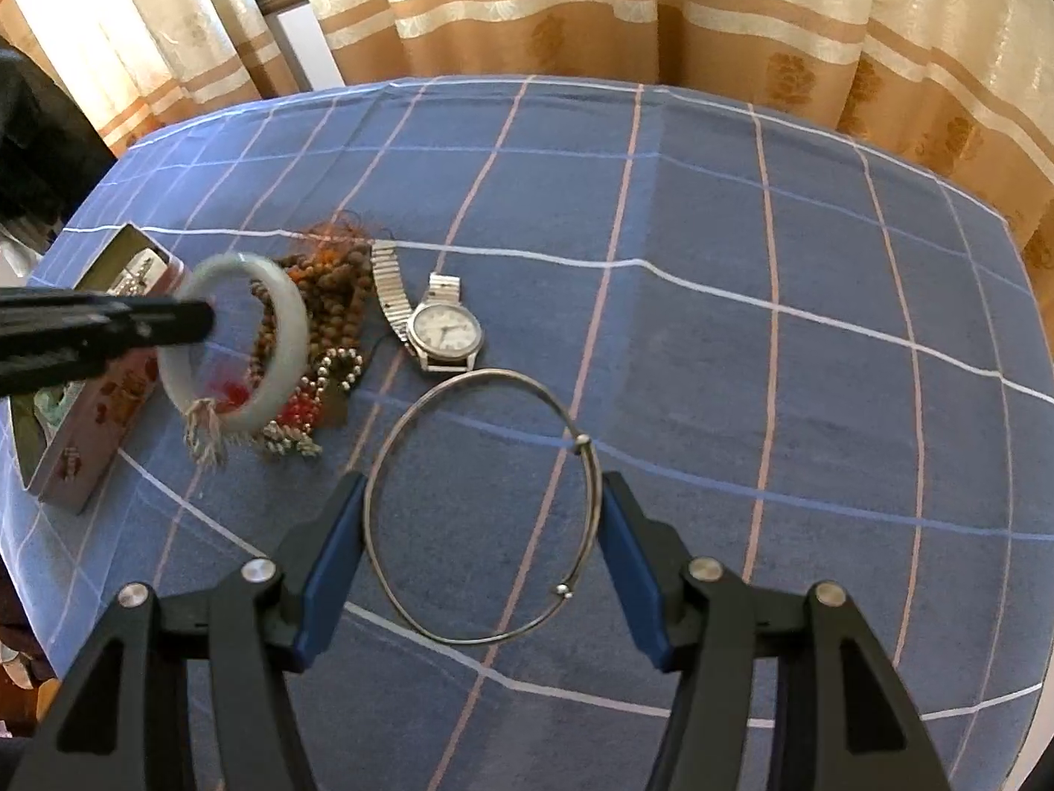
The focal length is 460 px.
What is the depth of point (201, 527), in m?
0.194
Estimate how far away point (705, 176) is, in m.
0.232
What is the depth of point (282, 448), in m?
0.205
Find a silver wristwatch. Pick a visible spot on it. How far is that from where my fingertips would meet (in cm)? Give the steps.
Where the fingertips would meet: at (480, 490), depth ≈ 12.9 cm
Silver wristwatch: at (438, 331), depth ≈ 20.7 cm
Forward = object depth − fingertip depth = 20.7 − 12.9 = 7.8 cm
Right of the fingertips ≈ -1.9 cm
Down from the fingertips ≈ -5.1 cm
Straight-line distance = √(forward² + right² + down²) = √(7.8² + (-1.9)² + (-5.1)²) = 9.5 cm
